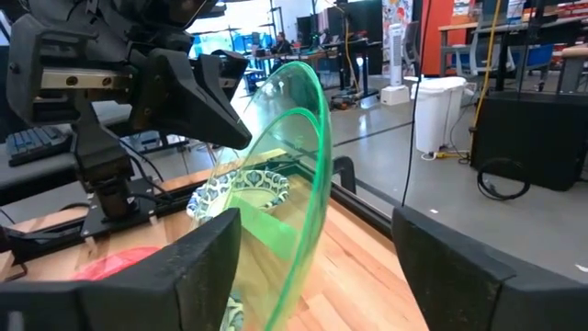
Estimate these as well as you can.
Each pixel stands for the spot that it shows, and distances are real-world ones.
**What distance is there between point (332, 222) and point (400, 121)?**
3.44 meters.

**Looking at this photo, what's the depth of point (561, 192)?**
1.88 meters.

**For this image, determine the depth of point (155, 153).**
3.47 meters.

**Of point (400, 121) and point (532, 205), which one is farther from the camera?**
Point (400, 121).

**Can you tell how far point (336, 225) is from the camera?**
0.48 meters.

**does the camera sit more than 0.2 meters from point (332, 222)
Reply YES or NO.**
YES.

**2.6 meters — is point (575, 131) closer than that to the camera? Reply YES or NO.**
YES.

